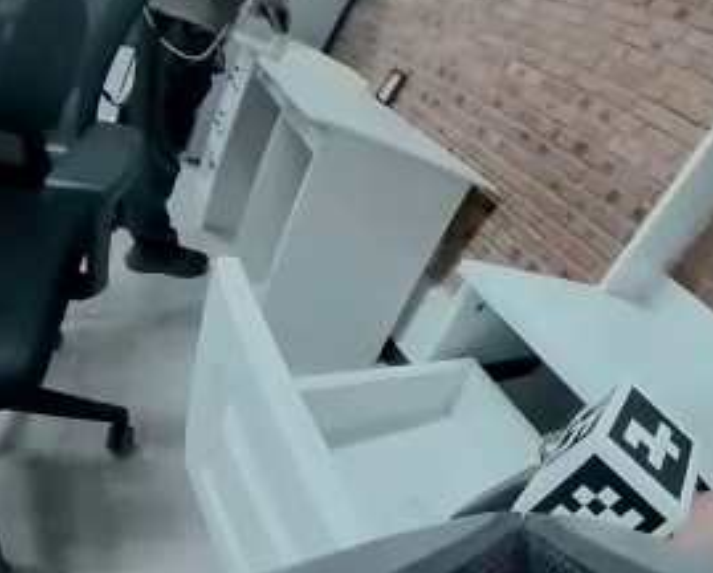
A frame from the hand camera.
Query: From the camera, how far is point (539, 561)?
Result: 0.08 m
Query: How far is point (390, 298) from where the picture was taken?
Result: 1.26 m
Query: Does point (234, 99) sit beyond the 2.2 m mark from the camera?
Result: no
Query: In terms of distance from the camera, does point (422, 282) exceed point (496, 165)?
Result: yes
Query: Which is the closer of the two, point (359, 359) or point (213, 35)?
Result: point (213, 35)
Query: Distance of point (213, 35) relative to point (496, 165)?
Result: 0.89 m
